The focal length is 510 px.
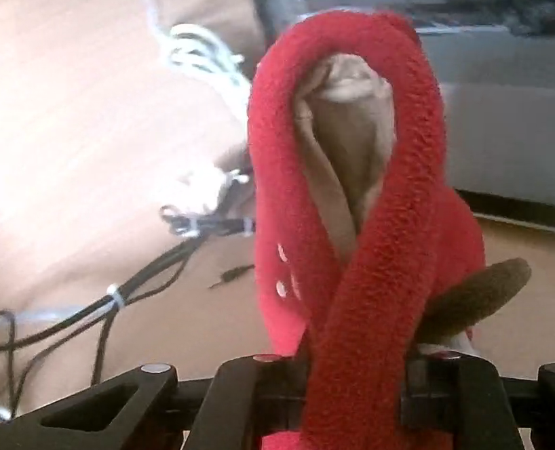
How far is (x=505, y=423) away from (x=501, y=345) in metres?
0.235

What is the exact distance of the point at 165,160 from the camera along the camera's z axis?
1.506 ft

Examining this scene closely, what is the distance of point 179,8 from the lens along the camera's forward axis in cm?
43.5

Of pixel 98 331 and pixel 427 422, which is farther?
pixel 98 331

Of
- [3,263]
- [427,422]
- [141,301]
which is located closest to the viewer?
[427,422]

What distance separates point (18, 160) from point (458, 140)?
1.111ft

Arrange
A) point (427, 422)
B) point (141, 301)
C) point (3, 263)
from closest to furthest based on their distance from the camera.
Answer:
point (427, 422) → point (3, 263) → point (141, 301)

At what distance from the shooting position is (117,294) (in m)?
0.407

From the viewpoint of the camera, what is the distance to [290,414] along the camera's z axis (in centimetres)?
10.1

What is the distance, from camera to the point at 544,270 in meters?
0.318

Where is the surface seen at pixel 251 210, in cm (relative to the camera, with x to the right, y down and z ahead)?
(-2.4, -1.3, 47.2)

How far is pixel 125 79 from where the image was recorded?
0.418 meters

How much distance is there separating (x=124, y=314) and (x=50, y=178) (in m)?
0.127

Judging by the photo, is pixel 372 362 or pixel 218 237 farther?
pixel 218 237

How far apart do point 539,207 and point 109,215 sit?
1.135 feet

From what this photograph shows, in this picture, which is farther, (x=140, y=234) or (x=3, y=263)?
(x=140, y=234)

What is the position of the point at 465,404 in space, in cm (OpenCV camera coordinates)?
(3.1, 3.1, 7.9)

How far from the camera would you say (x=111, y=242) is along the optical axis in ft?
1.428

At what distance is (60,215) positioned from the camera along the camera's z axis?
399 mm

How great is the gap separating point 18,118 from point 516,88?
0.365 m

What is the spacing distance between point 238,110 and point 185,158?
7.2cm

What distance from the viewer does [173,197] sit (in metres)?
0.463

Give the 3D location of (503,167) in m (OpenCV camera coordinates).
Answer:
(0.161, -0.041, 0.342)
